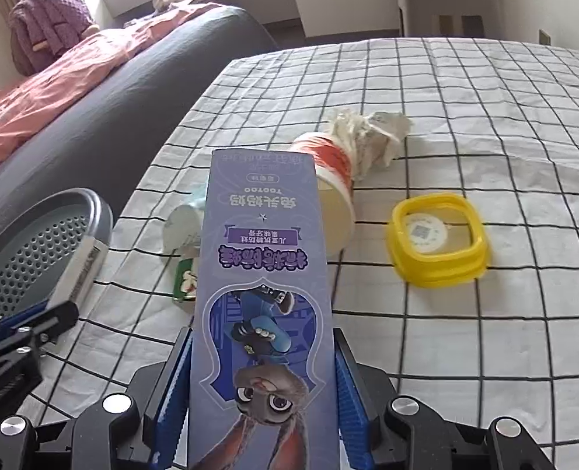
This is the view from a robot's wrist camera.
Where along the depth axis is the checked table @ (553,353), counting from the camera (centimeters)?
15.9 centimeters
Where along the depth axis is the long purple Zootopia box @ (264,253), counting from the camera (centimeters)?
11.9 centimeters
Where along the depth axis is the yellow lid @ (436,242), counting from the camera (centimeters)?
22.2 centimeters
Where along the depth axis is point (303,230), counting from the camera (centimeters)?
12.6 centimeters
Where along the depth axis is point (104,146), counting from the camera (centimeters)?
59.1 centimeters
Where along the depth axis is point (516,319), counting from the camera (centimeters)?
18.1 centimeters
